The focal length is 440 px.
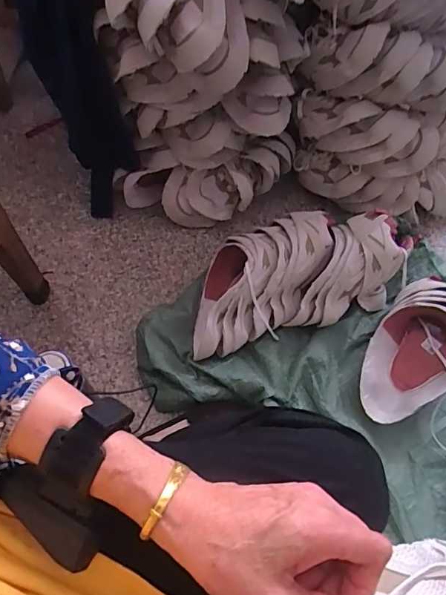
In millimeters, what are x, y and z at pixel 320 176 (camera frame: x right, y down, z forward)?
(240, -298, 1080)

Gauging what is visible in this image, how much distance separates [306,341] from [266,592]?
0.660m

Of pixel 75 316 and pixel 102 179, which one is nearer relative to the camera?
pixel 75 316

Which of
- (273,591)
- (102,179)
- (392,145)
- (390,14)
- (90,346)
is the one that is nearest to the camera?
(273,591)

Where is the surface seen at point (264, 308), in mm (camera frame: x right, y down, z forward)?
(82, 23, 861)

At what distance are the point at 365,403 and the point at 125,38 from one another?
2.667 ft

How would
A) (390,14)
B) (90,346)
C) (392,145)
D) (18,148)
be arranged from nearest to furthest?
(390,14) < (90,346) < (392,145) < (18,148)

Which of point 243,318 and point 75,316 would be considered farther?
point 75,316

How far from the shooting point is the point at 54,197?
114.1 cm

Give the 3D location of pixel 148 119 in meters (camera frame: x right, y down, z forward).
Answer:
(-0.161, -0.386, 0.947)

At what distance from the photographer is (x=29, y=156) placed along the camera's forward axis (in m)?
1.268

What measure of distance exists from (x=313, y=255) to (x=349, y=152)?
33.2 centimetres

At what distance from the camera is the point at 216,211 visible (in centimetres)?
104.5

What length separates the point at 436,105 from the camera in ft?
3.003

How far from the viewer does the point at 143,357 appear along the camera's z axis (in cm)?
81.7

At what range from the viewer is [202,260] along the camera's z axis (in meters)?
1.012

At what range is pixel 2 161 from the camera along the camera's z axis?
125.9 centimetres

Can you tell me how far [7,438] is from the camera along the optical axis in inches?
10.52

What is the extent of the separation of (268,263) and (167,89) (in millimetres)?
401

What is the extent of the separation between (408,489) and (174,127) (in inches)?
33.33

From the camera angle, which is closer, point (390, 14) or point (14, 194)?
point (390, 14)

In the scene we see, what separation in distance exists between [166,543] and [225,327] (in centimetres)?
57.6

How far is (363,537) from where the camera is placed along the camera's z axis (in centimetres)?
26.1
